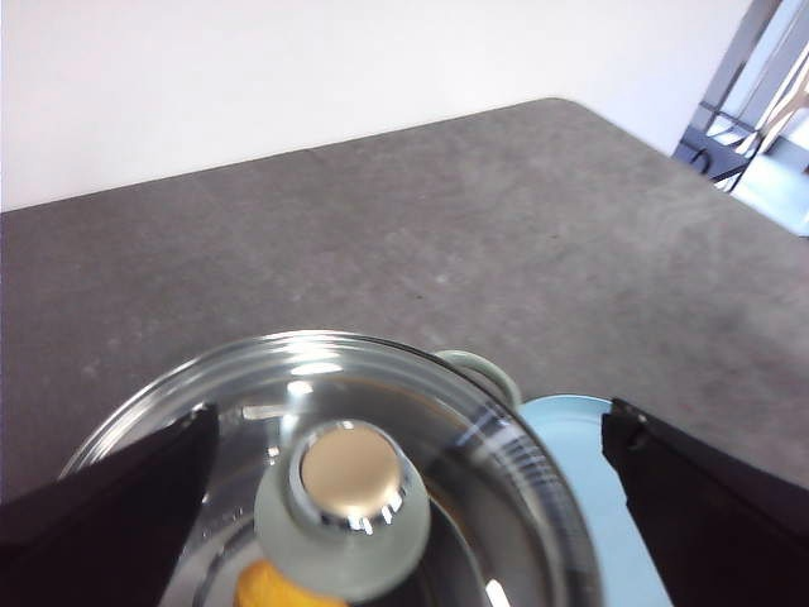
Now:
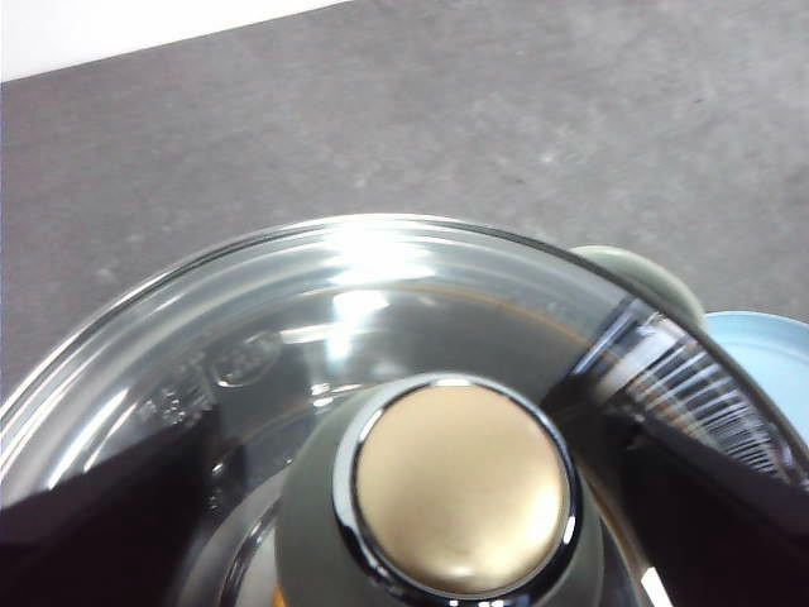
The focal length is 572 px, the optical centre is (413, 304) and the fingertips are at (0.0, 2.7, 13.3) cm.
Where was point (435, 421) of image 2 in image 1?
[343, 444]
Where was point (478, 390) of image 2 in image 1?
[365, 430]
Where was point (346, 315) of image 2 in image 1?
[294, 398]
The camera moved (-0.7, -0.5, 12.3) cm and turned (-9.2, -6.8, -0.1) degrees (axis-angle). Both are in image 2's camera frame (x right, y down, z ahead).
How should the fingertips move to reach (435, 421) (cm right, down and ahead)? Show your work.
Same point in image 1: (343, 444)
Lens distortion: small
Without the rotation = (343, 444) rotated by (9.2, 6.8, 0.1) degrees = (412, 349)
Disparity in y = 349 − 421 = -72 px
Pixels from centre = 349 − 304 = 45 px
Depth = (focal length × move down − pixels from centre × move ahead) ÷ disparity = (572 × (-0.5) − 45 × 12.3) ÷ (-72) = (-286 − 553.5) ÷ (-72) = -839.5 ÷ (-72) = 11.7 cm
Right of the camera = (x − centre x) × depth ÷ focal length = (435 − 413) × 11.7 ÷ 572 = 0.4 cm
Down from the camera = (y − centre y) × depth ÷ focal length = (421 − 304) × 11.7 ÷ 572 = 2.4 cm
Offset = (right, down, depth) − fingertips = (0.4, 2.4, 11.7) − (0.0, 2.7, 13.3) = (0.4, -0.3, -1.6) cm
Between the fingers? yes
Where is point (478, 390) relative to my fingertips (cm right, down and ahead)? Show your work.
Same point in image 1: (365, 430)
Lens distortion: small
Without the rotation = (365, 430) rotated by (9.2, 6.8, 0.1) degrees = (433, 336)
Disparity in y = 336 − 390 = -54 px
Pixels from centre = 336 − 304 = 32 px
Depth = (focal length × move down − pixels from centre × move ahead) ÷ disparity = (572 × (-0.5) − 32 × 12.3) ÷ (-54) = (-286 − 393.6) ÷ (-54) = -679.6 ÷ (-54) = 12.6 cm
Right of the camera = (x − centre x) × depth ÷ focal length = (478 − 413) × 12.6 ÷ 572 = 1.4 cm
Down from the camera = (y − centre y) × depth ÷ focal length = (390 − 304) × 12.6 ÷ 572 = 1.9 cm
Offset = (right, down, depth) − fingertips = (1.4, 1.9, 12.6) − (0.0, 2.7, 13.3) = (1.4, -0.8, -0.7) cm
Between the fingers? yes
